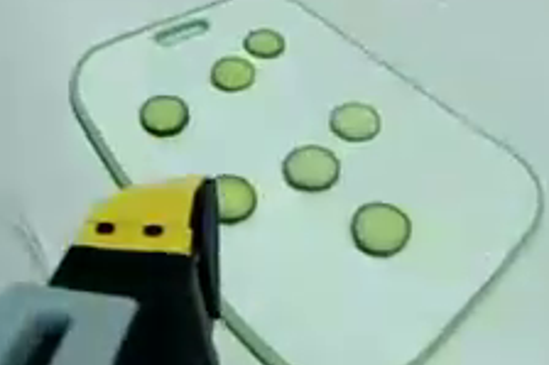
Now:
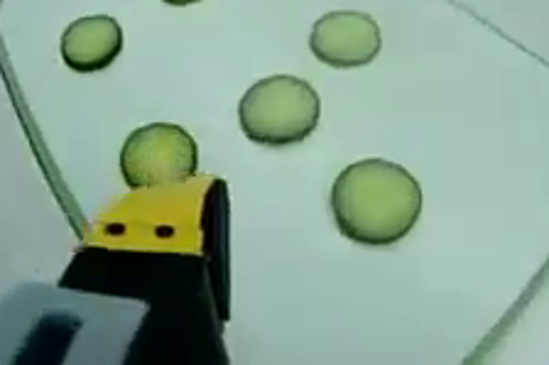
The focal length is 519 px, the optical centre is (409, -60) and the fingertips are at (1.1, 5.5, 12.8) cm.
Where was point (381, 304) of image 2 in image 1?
[384, 294]
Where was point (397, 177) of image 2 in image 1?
[394, 214]
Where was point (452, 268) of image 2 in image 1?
[432, 272]
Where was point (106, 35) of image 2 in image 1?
[176, 110]
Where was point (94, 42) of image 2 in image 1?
[167, 115]
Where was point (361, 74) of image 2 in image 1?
[368, 147]
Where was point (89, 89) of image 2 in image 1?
[167, 149]
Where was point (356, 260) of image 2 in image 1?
[367, 266]
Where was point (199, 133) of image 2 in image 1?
[256, 183]
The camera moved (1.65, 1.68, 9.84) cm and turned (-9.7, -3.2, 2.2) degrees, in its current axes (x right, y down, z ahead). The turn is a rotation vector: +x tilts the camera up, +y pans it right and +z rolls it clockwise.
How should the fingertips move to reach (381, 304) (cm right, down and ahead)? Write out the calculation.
Match in image 1: (384, 294)
Lens distortion: too large to triangulate
Depth ≈ 14.0 cm
Right of the camera ≈ -1.0 cm
Down from the camera ≈ 12.1 cm
From the fingertips = (right, down, depth) − fingertips = (-1.0, 12.1, 14.0) − (1.1, 5.5, 12.8) = (-2.1, 6.6, 1.2) cm
Between the fingers? no
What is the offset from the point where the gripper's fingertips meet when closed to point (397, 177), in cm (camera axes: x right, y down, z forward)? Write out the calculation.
Match in image 1: (394, 214)
Lens distortion: too large to triangulate
Depth ≈ 17.7 cm
Right of the camera ≈ -0.5 cm
Down from the camera ≈ 8.7 cm
From the fingertips = (right, down, depth) − fingertips = (-0.5, 8.7, 17.7) − (1.1, 5.5, 12.8) = (-1.6, 3.2, 4.9) cm
Between the fingers? no
